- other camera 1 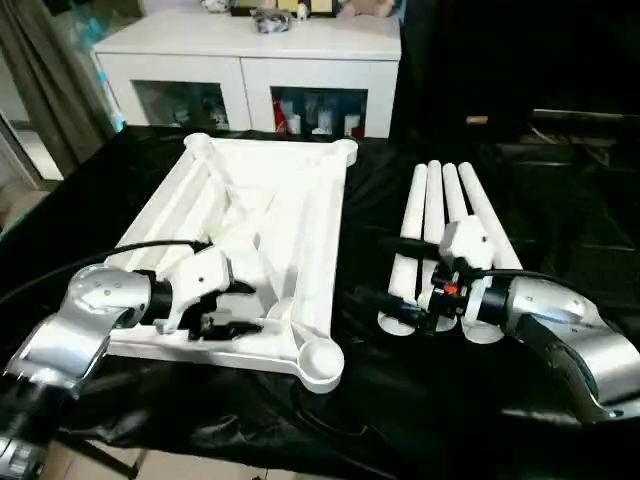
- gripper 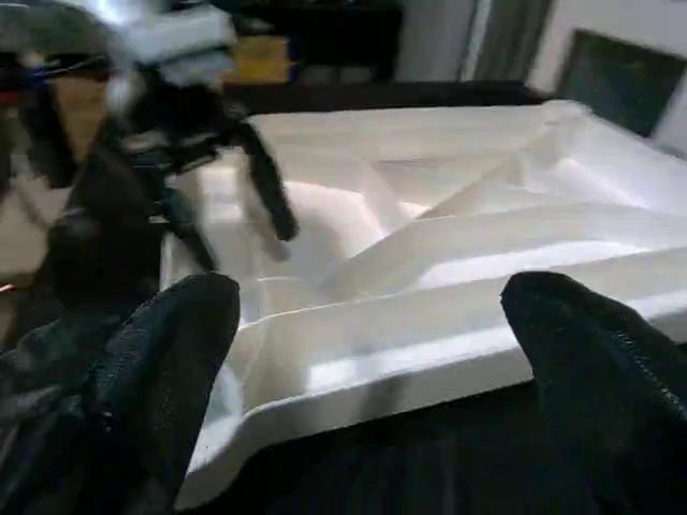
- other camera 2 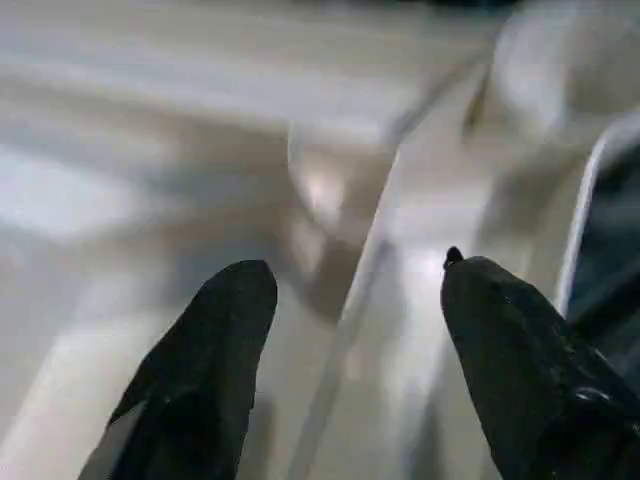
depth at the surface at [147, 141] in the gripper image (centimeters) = 26.6
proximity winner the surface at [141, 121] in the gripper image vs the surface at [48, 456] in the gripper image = surface at [48, 456] in the gripper image
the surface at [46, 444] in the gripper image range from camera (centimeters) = 5.7
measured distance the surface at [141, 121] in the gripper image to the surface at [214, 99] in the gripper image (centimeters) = 4.8
